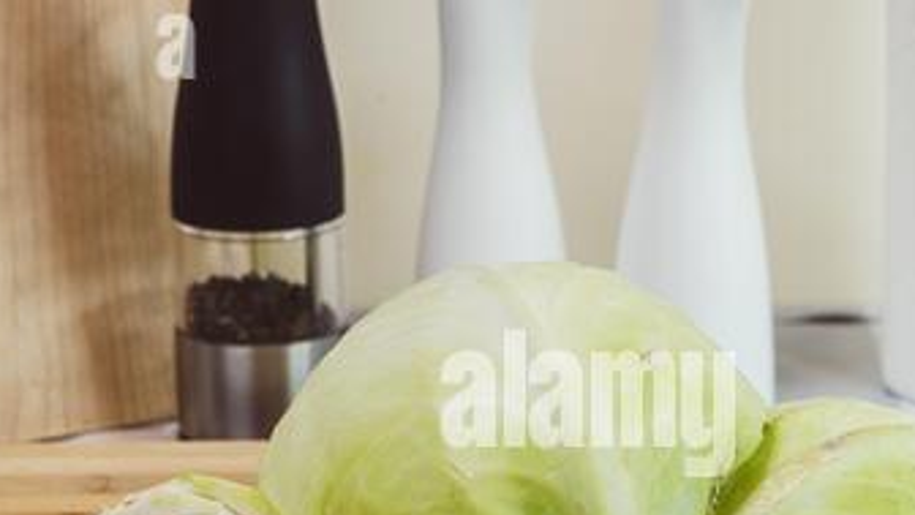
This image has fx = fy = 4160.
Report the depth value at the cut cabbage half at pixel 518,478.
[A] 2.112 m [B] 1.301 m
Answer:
[B] 1.301 m
